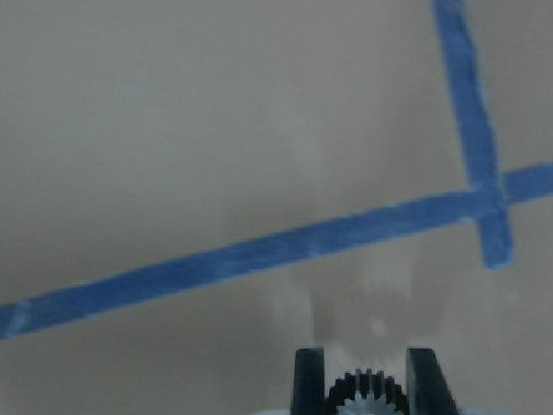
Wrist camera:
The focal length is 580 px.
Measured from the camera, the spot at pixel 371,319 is 17.5 centimetres away.
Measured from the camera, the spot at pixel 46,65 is 15.5 centimetres away.
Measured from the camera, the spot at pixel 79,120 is 15.9 centimetres away.
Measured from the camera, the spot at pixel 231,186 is 16.4 centimetres away.
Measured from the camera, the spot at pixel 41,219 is 16.7 centimetres away.
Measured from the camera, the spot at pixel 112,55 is 15.4 centimetres away.
